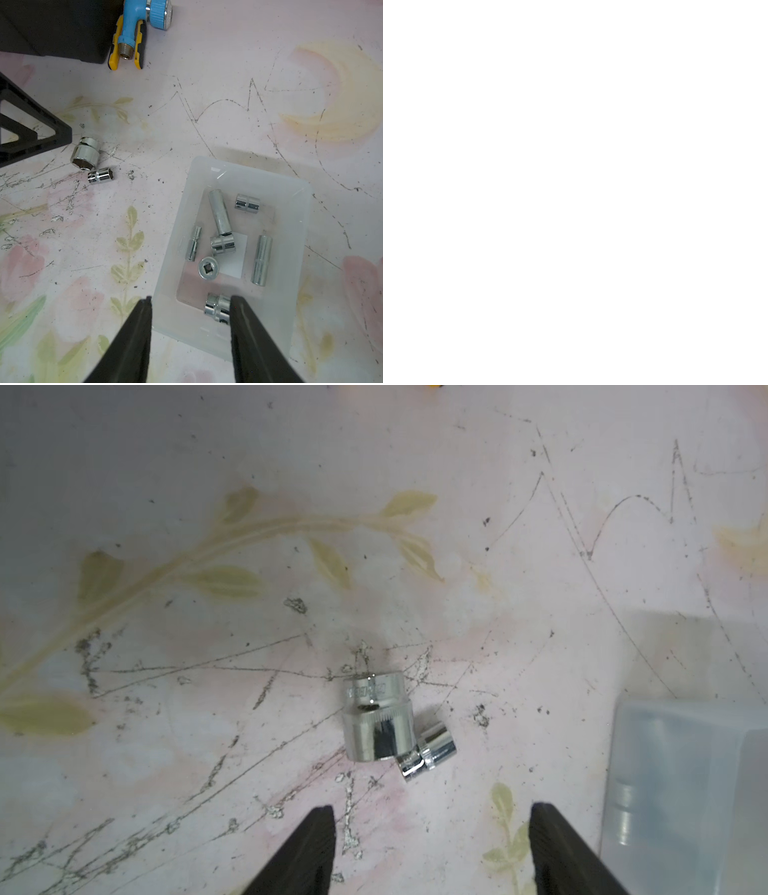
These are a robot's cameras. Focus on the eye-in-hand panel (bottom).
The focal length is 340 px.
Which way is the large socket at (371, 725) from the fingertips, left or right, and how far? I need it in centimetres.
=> left 2.5 centimetres
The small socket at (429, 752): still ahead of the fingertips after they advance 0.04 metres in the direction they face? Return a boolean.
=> true
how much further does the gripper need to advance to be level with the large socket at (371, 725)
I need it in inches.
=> 1.8 inches
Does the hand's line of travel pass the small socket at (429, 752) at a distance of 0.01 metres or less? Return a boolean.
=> false
